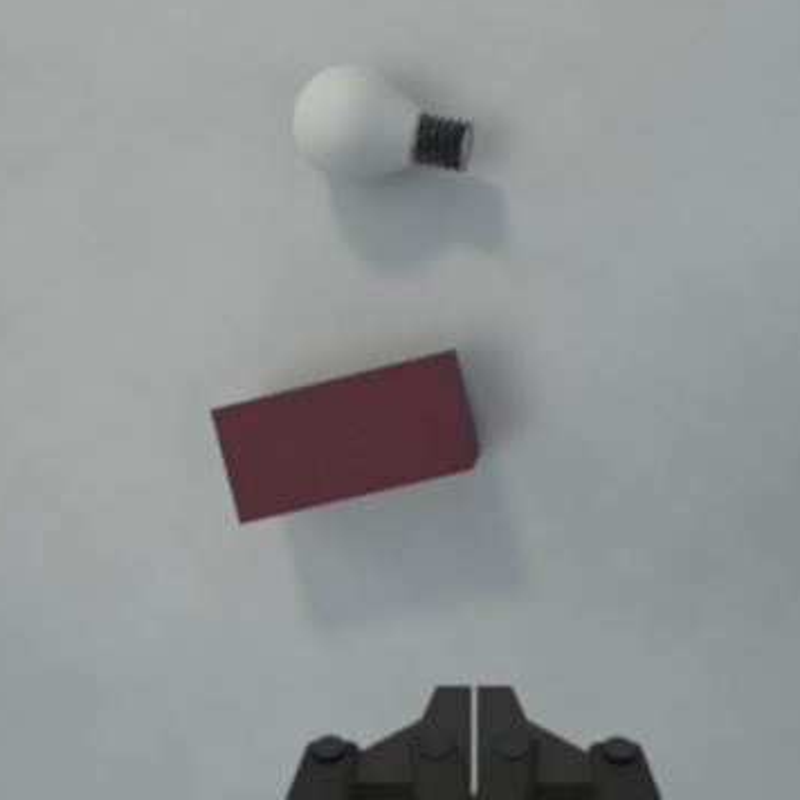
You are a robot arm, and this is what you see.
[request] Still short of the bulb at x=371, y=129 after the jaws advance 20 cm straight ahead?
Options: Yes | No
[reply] No
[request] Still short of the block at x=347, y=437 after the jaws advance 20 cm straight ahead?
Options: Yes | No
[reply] No
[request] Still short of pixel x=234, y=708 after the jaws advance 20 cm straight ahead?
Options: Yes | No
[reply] No
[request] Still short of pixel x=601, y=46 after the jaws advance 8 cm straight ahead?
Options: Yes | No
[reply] Yes
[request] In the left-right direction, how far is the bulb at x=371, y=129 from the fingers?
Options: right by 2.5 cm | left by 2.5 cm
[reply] left by 2.5 cm
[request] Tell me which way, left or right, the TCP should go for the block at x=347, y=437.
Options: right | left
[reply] left
